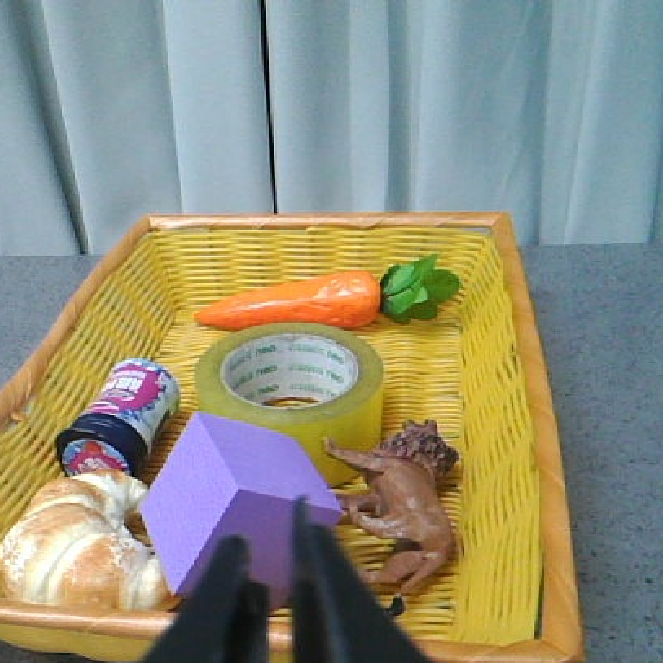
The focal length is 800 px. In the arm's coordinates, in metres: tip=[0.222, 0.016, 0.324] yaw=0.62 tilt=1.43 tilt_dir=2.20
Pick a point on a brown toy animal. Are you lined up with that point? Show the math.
Brown toy animal: pixel (406, 499)
Where the gripper would land, going straight down: below the image
Error right in the image ≈ 0.051 m
Error up in the image ≈ 0.229 m
Image right, in the arm's axes = (cos(yaw), sin(yaw)) = (cos(0.62), sin(0.62)) = (0.814, 0.581)
Image up, in the arm's axes = (-sin(yaw), cos(yaw)) = (-0.581, 0.814)
Move = error right · image right + error up · image up = 0.051 · (0.814, 0.581) + 0.229 · (-0.581, 0.814) = (-0.092, 0.216) m
New position = tip + move = (0.222, 0.016) + (-0.092, 0.216) = (0.130, 0.232) m
Distance to move = √((-0.092)² + 0.216²) = 0.235 m
Lined up (within 0.02 m)? 0.235 ≥ 0.02, so no
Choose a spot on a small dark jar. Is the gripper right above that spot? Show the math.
Small dark jar: pixel (118, 414)
Where the gripper would land, going straight down: below the image
Error right in the image ≈ -0.098 m
Error up in the image ≈ 0.293 m
Image right, in the arm's axes = (cos(yaw), sin(yaw)) = (cos(0.62), sin(0.62)) = (0.814, 0.581)
Image up, in the arm's axes = (-sin(yaw), cos(yaw)) = (-0.581, 0.814)
Move = error right · image right + error up · image up = -0.098 · (0.814, 0.581) + 0.293 · (-0.581, 0.814) = (-0.250, 0.182) m
New position = tip + move = (0.222, 0.016) + (-0.250, 0.182) = (-0.028, 0.198) m
Distance to move = √((-0.250)² + 0.182²) = 0.309 m
Lined up (within 0.02 m)? 0.309 ≥ 0.02, so no
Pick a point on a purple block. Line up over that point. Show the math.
Purple block: pixel (232, 499)
Where the gripper would land, going straight down: below the image
Error right in the image ≈ -0.027 m
Error up in the image ≈ 0.175 m
Image right, in the arm's axes = (cos(yaw), sin(yaw)) = (cos(0.62), sin(0.62)) = (0.814, 0.581)
Image up, in the arm's axes = (-sin(yaw), cos(yaw)) = (-0.581, 0.814)
Move = error right · image right + error up · image up = -0.027 · (0.814, 0.581) + 0.175 · (-0.581, 0.814) = (-0.124, 0.127) m
New position = tip + move = (0.222, 0.016) + (-0.124, 0.127) = (0.098, 0.143) m
Distance to move = √((-0.124)² + 0.127²) = 0.177 m
Lined up before the move (within 0.02 m)? 0.177 ≥ 0.02, so no
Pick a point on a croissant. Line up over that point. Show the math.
Croissant: pixel (79, 546)
Where the gripper would land, going straight down: below the image
Error right in the image ≈ -0.098 m
Error up in the image ≈ 0.187 m
Image right, in the arm's axes = (cos(yaw), sin(yaw)) = (cos(0.62), sin(0.62)) = (0.814, 0.581)
Image up, in the arm's axes = (-sin(yaw), cos(yaw)) = (-0.581, 0.814)
Move = error right · image right + error up · image up = -0.098 · (0.814, 0.581) + 0.187 · (-0.581, 0.814) = (-0.188, 0.095) m
New position = tip + move = (0.222, 0.016) + (-0.188, 0.095) = (0.034, 0.111) m
Distance to move = √((-0.188)² + 0.095²) = 0.211 m
Lined up before the move (within 0.02 m)? 0.211 ≥ 0.02, so no
